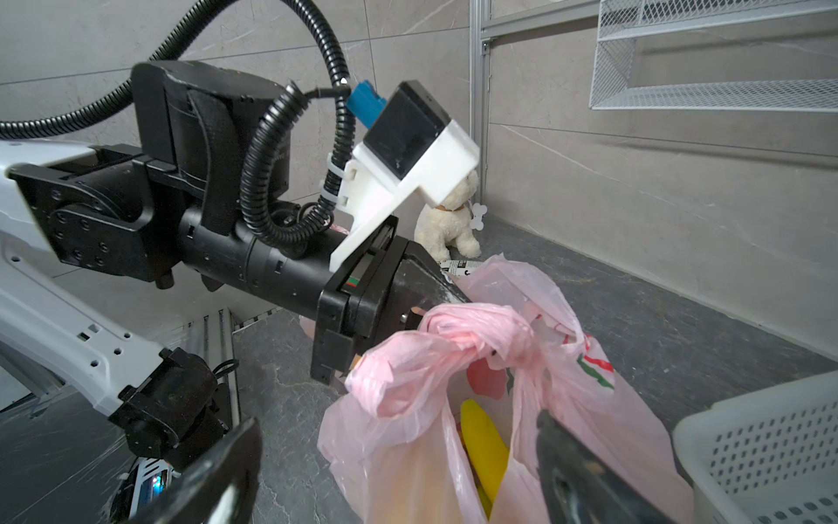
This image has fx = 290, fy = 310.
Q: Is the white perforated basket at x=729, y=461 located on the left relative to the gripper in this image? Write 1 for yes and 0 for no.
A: 0
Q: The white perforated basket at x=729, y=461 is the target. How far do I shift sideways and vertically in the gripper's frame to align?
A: 28.7 cm right; 17.5 cm down
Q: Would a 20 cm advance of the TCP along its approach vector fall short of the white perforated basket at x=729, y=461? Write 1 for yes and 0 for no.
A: 0
